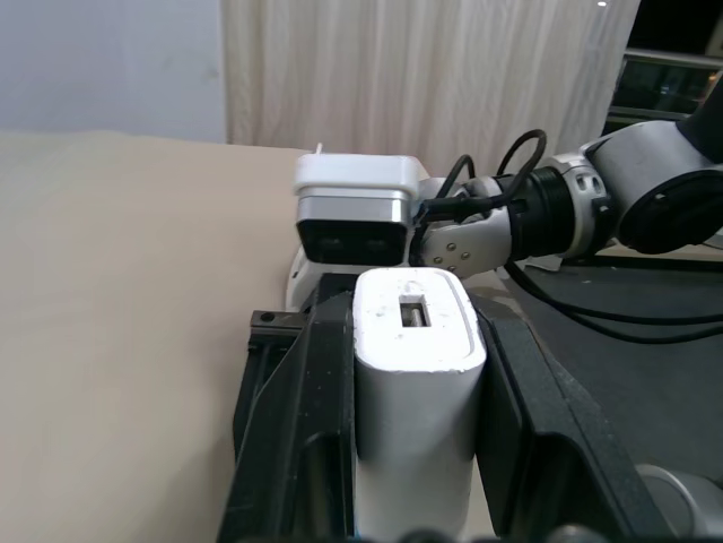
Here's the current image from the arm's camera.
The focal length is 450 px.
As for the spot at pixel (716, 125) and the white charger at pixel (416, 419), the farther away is the spot at pixel (716, 125).
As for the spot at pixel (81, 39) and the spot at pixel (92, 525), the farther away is the spot at pixel (81, 39).
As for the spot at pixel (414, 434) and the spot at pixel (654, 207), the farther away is the spot at pixel (654, 207).
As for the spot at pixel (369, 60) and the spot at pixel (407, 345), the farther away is the spot at pixel (369, 60).
